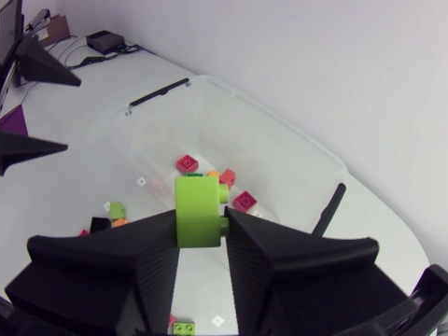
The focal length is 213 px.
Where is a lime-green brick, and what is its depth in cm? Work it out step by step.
Location: (194, 198)
Endpoints: (176, 211), (220, 209)
Apparent span = sqrt((220 - 176)**2 + (211 - 209)**2) = 44 px
Real span ~ 2.0 cm
Distance from the camera = focal length * real span / apparent span = 213 * 2.0 / 44 = 9.7 cm
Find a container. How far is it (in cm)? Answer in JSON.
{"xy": [290, 140], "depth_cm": 28.3}
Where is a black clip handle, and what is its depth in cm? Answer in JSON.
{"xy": [328, 210], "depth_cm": 19.2}
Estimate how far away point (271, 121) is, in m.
0.293
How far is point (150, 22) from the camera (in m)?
0.688
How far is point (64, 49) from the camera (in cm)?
86.9
